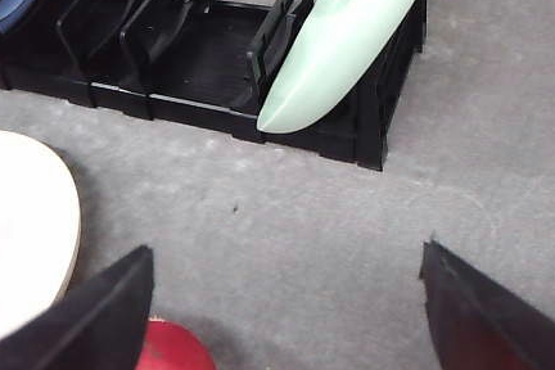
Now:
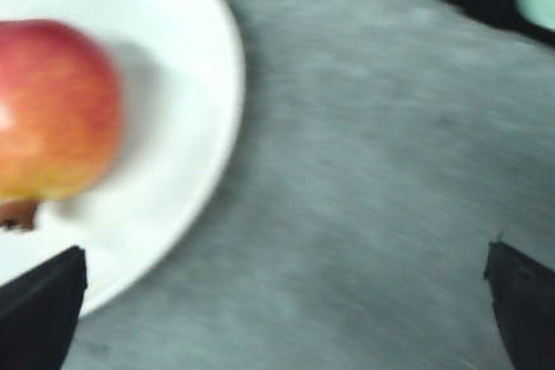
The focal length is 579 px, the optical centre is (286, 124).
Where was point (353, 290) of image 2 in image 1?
hidden
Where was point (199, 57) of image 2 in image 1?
[52, 204]
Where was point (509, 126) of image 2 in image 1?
[274, 202]
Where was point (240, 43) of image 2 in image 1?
[84, 188]
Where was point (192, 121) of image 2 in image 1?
[50, 252]
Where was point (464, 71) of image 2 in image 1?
[242, 173]
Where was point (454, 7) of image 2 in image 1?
[231, 134]
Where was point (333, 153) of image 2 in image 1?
[159, 248]
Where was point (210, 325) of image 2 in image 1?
out of view
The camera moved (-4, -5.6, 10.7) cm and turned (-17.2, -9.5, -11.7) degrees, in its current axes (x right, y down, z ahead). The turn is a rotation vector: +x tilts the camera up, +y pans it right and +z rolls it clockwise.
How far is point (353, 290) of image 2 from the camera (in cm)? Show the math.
Match in image 1: hidden, so can't triangulate
Estimated depth ≈ 22.9 cm
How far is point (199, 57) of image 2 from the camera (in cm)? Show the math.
Match in image 1: (52, 204)
Lens distortion: small
Without the rotation = (52, 204) rotated by (17.2, 9.5, 11.7) degrees = (162, -8)
Shift in y = -8 - 57 = -65 px
Pixels from centre = -8 - 124 = -132 px
Depth = (focal length · move down - pixels from centre · move ahead) / shift = (579 · (-5.6) - (-132) · 10.7) / (-65) = (-3242.4 - (-1412.4)) / (-65) = -1830 / (-65) = 28.2 cm
